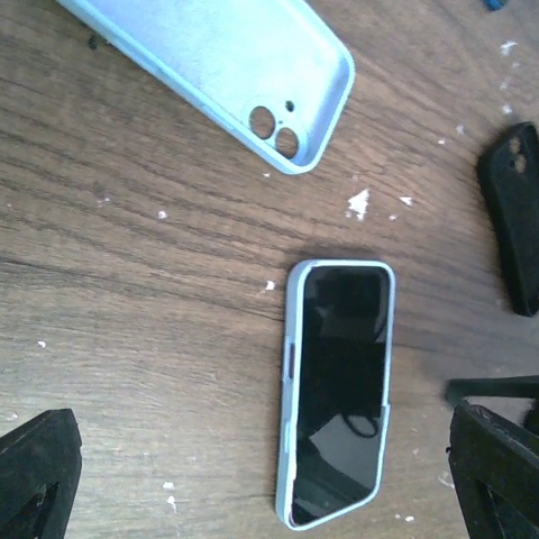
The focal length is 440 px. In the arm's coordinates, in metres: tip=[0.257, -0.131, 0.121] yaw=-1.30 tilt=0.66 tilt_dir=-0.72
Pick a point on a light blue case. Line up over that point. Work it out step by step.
Light blue case: pixel (236, 56)
Going straight down, the gripper lands at: (119, 333)
Gap right in the picture ≈ 0.058 m
Gap up in the picture ≈ 0.126 m
Picture right, in the arm's axes = (cos(yaw), sin(yaw)) = (cos(-1.30), sin(-1.30)) = (0.267, -0.964)
Picture up, in the arm's axes = (-sin(yaw), cos(yaw)) = (0.964, 0.267)
Move = gap right * picture right + gap up * picture up = 0.058 * (0.267, -0.964) + 0.126 * (0.964, 0.267) = (0.137, -0.022) m
New position = tip + move = (0.257, -0.131) + (0.137, -0.022) = (0.394, -0.153) m
Length of the move = sqrt(0.137^2 + (-0.022)^2) = 0.139 m
Lined up to begin with (within 0.02 m)? 0.139 >= 0.02, so no
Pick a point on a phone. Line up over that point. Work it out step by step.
Phone: pixel (340, 300)
Going straight down, the gripper lands at: (119, 333)
Gap right in the picture ≈ 0.118 m
Gap up in the picture ≈ 0.005 m
Picture right, in the arm's axes = (cos(yaw), sin(yaw)) = (cos(-1.30), sin(-1.30)) = (0.267, -0.964)
Picture up, in the arm's axes = (-sin(yaw), cos(yaw)) = (0.964, 0.267)
Move = gap right * picture right + gap up * picture up = 0.118 * (0.267, -0.964) + 0.005 * (0.964, 0.267) = (0.036, -0.112) m
New position = tip + move = (0.257, -0.131) + (0.036, -0.112) = (0.293, -0.243) m
Length of the move = sqrt(0.036^2 + (-0.112)^2) = 0.118 m
Lined up to begin with (within 0.02 m)? 0.118 >= 0.02, so no
